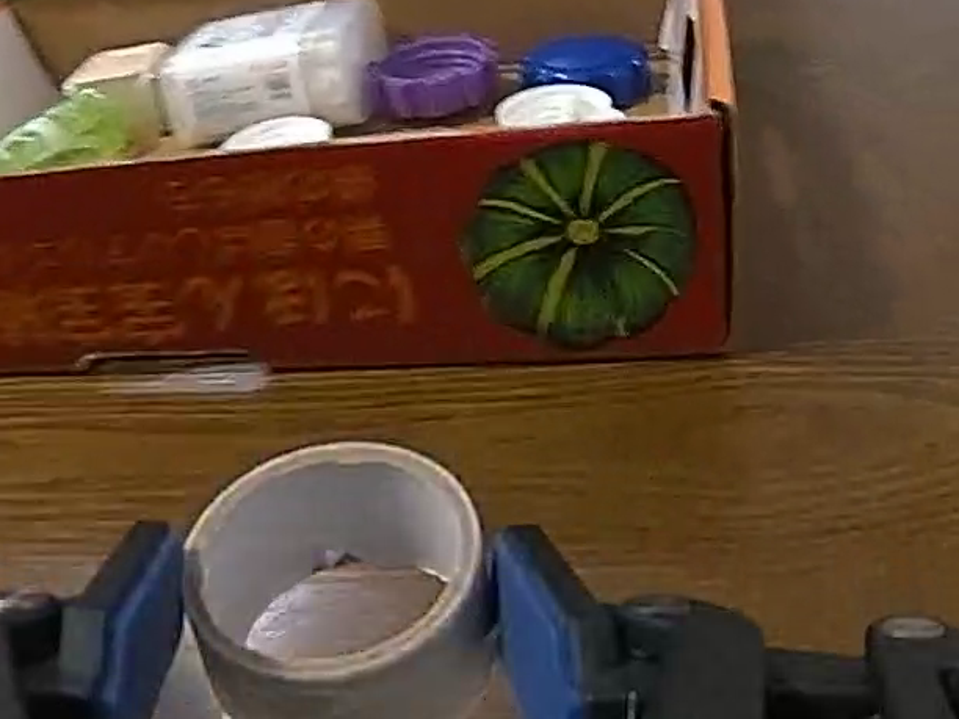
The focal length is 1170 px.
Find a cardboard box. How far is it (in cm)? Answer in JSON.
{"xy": [383, 245], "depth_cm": 30.3}
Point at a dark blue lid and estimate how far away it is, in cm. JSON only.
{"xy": [574, 61], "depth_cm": 45.1}
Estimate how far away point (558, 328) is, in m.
0.305
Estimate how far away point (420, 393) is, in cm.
31.4
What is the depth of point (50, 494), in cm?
30.8
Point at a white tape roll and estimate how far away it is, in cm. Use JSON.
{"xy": [304, 514], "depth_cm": 16.9}
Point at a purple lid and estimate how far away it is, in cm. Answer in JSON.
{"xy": [434, 75], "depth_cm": 46.3}
